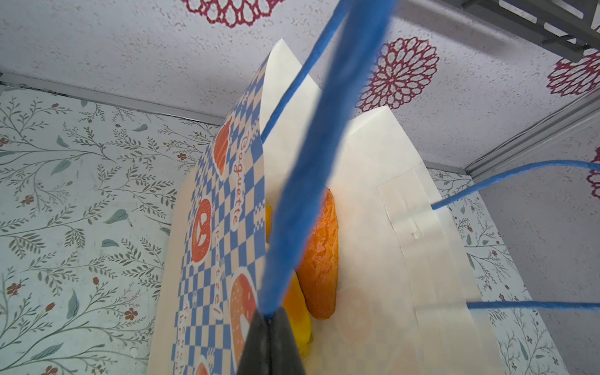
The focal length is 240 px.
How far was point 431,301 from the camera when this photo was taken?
21.6 cm

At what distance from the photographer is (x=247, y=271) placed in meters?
0.12

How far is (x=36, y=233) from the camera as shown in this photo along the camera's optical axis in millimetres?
288

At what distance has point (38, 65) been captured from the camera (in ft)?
1.24

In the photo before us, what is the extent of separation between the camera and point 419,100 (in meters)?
0.58

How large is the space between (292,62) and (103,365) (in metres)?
0.38

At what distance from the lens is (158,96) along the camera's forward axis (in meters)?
0.46

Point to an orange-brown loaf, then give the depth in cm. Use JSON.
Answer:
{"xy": [320, 255], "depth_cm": 26.8}

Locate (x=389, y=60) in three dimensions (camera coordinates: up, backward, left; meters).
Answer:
(0.228, -0.481, -0.169)

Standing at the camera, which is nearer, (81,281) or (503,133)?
(81,281)

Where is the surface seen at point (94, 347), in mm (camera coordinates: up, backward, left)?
(-181, -268, 248)

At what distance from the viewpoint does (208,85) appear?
464 millimetres

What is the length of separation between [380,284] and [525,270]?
2.257 feet

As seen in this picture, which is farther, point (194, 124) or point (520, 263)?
point (520, 263)

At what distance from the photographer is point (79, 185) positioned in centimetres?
33.6

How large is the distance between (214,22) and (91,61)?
0.24m

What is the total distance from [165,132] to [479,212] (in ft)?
2.58

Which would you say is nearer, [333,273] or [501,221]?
[333,273]
